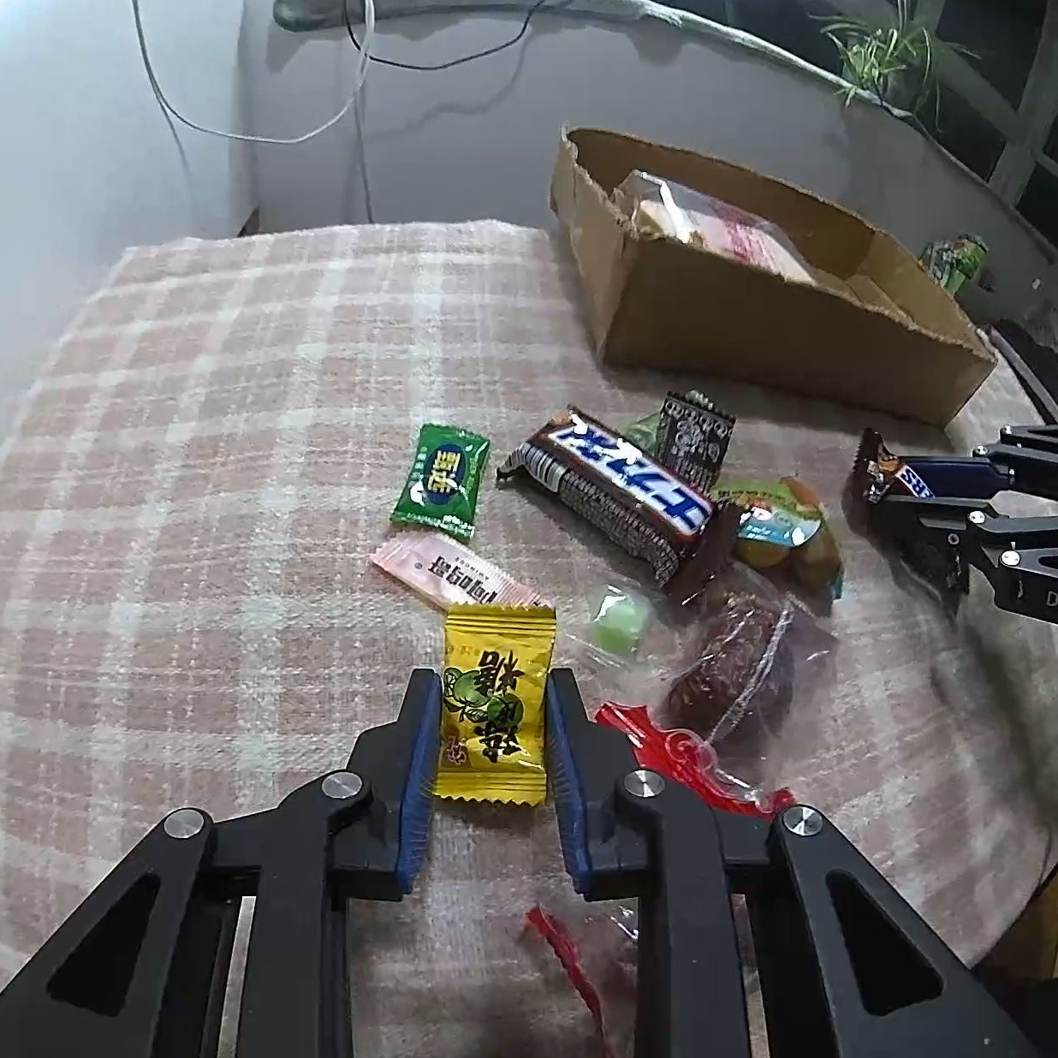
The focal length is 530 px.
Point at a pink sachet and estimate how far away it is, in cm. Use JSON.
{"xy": [455, 574], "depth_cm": 14.7}
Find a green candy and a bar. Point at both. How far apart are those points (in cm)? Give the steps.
Green candy: at (442, 486), depth ≈ 16.4 cm
Bar: at (900, 477), depth ≈ 16.7 cm
Difference in the image plane ≈ 18.3 cm
Depth difference = 16.7 − 16.4 = 0.3 cm
Distance = √(difference in the image plane² + depth difference²) = √(18.3² + 0.3²) = 18.3 cm
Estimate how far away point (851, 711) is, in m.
0.140
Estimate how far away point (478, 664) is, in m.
0.120
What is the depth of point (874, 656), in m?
0.151
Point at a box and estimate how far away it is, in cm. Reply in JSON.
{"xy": [785, 341], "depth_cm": 19.1}
